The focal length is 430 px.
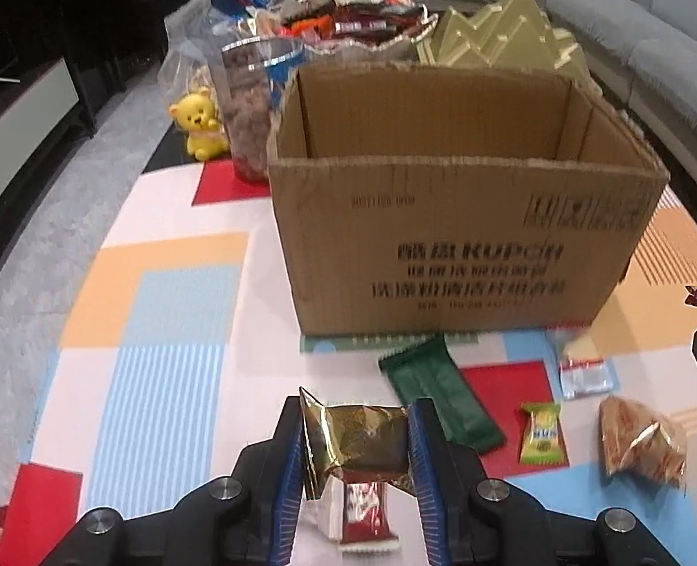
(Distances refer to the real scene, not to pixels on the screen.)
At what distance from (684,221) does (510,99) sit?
11.62 inches

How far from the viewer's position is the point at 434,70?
30.1 centimetres

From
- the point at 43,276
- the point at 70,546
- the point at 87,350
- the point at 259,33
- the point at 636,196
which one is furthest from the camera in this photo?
the point at 43,276

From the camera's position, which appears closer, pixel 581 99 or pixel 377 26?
pixel 581 99

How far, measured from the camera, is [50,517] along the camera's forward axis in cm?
23.0

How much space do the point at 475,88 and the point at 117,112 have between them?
191.1cm

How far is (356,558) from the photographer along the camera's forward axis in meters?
0.219

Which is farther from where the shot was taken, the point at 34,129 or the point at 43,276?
the point at 34,129

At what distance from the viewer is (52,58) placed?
1.245 m

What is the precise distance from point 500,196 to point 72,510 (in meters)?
0.360

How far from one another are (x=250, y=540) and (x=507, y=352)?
0.917 feet

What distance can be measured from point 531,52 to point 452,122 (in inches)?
6.41

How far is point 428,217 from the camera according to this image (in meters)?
0.228

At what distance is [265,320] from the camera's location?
1.115ft

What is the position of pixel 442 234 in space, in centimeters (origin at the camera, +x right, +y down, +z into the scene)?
(5.3, -2.8, 23.7)

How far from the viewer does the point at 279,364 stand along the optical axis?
0.313 meters

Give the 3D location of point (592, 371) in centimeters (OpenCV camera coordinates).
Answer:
(18.3, 6.5, 27.6)

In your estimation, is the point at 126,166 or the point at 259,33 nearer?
the point at 259,33

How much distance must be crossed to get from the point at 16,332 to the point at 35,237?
15.56 inches

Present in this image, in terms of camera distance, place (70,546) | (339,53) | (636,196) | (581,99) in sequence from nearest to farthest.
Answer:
1. (70,546)
2. (636,196)
3. (581,99)
4. (339,53)

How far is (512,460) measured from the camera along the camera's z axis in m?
0.251

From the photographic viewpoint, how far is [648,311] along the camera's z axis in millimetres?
319

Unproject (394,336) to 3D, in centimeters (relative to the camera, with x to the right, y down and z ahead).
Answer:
(3.5, 4.1, 32.1)
